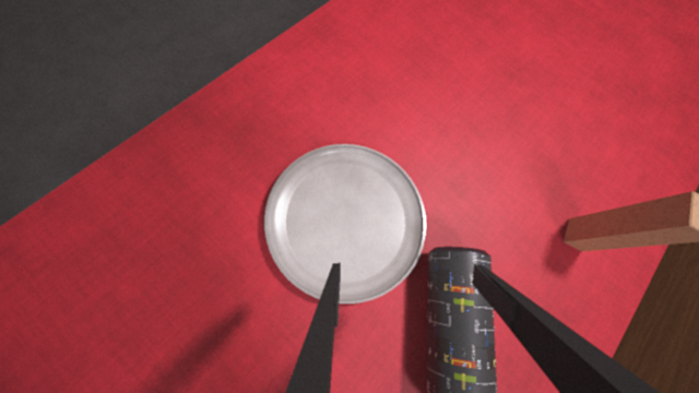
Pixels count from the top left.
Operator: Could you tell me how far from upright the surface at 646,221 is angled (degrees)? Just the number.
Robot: 0
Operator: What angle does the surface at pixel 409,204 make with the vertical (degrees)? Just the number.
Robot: 68
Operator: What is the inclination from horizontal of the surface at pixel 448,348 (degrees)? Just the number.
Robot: 46
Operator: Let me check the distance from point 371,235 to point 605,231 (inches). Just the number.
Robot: 8.6
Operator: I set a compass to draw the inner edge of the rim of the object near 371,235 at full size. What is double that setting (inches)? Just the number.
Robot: 6.0
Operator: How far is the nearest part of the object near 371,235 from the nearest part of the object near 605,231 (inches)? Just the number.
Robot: 6.3
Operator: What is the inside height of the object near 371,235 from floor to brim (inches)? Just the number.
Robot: 0.4
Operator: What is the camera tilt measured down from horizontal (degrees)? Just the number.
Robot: 73
